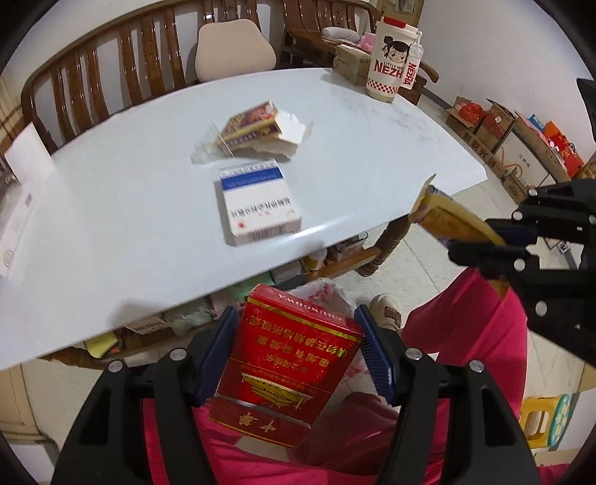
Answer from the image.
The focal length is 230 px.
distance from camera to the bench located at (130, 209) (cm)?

20.6 centimetres

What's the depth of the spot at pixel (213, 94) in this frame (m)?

0.347 metres

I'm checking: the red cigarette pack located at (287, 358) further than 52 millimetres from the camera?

Yes

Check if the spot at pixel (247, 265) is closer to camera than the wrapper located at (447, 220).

No

